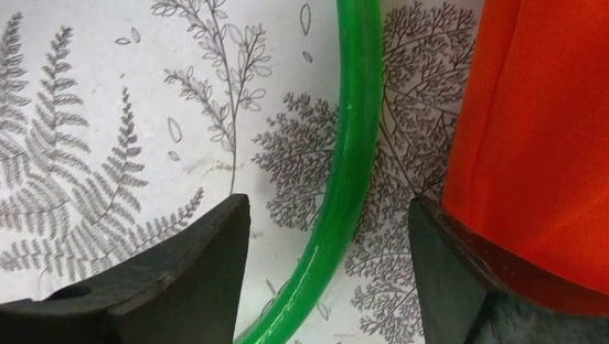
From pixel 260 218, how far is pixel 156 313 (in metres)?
0.09

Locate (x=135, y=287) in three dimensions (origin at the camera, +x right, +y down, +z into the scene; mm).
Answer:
(-27, 19, 80)

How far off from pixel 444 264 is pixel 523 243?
4.8cm

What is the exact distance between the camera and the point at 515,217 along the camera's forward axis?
0.13 m

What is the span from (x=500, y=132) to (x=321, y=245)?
0.07 metres

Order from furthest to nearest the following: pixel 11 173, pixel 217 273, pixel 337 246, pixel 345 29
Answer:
pixel 11 173 → pixel 337 246 → pixel 345 29 → pixel 217 273

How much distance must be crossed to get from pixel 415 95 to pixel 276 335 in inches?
3.84

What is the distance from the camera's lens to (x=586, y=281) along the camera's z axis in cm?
13.8

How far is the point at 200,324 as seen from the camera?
9.7 centimetres

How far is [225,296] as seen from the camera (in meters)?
0.12

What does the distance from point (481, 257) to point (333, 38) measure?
0.264 ft

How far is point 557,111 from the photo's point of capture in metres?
0.12

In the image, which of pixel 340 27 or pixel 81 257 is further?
pixel 81 257

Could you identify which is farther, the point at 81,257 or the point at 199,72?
the point at 81,257

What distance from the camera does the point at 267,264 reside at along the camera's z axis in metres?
0.17

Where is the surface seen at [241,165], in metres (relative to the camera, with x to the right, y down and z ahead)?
(-0.021, -0.002, 0.163)

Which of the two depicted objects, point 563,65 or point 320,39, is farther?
point 320,39

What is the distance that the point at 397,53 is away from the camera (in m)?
0.14

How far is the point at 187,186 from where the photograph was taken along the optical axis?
0.17 m

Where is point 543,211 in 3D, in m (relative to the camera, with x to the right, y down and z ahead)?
(0.067, 0.011, 0.131)

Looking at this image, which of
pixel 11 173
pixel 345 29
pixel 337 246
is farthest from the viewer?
pixel 11 173

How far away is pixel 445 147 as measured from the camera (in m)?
0.14
